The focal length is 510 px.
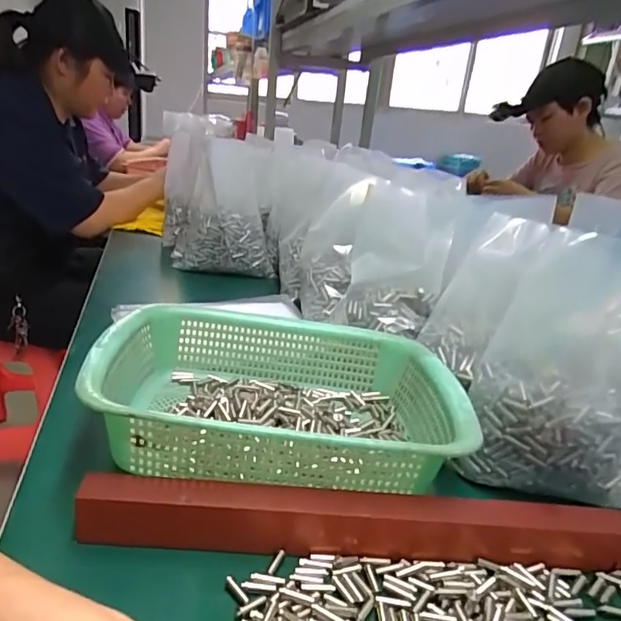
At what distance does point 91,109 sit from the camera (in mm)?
1145

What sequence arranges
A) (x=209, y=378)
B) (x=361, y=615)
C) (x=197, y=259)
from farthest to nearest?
1. (x=197, y=259)
2. (x=209, y=378)
3. (x=361, y=615)

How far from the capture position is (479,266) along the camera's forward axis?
518 mm

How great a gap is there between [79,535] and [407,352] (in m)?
0.34

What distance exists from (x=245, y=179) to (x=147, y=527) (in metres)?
0.75

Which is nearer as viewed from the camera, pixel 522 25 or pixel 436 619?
pixel 436 619

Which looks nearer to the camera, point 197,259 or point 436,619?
point 436,619

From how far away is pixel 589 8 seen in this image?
35.75 inches

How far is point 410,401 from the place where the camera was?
1.643 feet

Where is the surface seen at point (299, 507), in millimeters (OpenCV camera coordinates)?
(-7, 128, 327)

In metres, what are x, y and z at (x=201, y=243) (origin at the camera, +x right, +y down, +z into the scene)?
(-0.190, -0.114, 0.890)

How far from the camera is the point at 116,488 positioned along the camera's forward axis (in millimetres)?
319

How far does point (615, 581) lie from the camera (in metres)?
0.35

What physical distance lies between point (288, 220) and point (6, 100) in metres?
0.64

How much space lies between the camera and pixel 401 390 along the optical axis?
52.0cm

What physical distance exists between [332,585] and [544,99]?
1.57 m

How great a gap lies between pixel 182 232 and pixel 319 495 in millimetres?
741

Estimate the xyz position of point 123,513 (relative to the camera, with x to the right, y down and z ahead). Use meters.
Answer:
(-0.118, 0.129, 0.312)

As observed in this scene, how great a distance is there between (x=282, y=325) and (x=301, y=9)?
984 millimetres

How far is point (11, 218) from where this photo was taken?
109.5 centimetres

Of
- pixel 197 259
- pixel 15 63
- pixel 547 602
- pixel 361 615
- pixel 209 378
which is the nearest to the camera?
pixel 361 615

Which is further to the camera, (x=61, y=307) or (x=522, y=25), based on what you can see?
(x=61, y=307)

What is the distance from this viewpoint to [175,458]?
358mm
